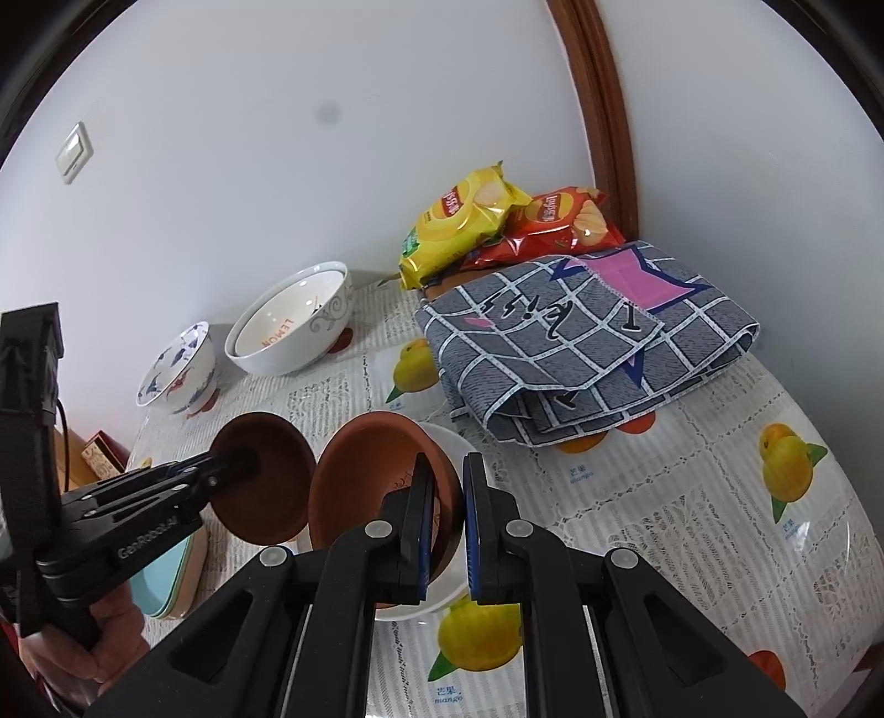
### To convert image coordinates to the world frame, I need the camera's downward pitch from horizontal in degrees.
40

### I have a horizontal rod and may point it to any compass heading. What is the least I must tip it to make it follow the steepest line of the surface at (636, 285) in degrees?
12

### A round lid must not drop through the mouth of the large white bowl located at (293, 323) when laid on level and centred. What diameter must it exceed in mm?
187

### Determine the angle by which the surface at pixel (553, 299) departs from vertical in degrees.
59

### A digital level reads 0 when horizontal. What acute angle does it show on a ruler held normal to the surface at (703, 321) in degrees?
67

